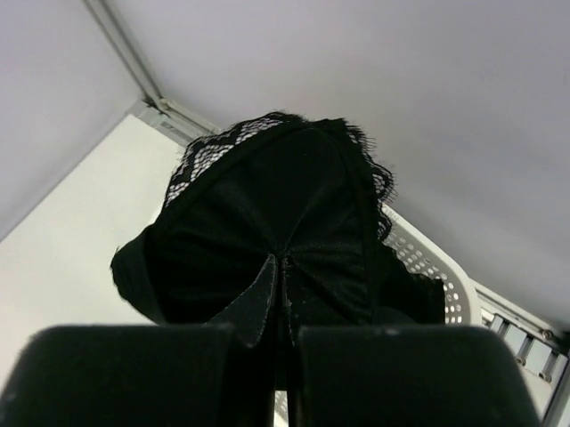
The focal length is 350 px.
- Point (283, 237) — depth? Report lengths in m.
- It's 0.145m away.
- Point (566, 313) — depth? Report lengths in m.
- It's 0.401m away.
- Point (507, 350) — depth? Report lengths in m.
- It's 0.033m away.
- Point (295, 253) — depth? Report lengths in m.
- It's 0.143m away.
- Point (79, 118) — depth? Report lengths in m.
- It's 0.528m away.
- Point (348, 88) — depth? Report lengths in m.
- It's 0.309m away.
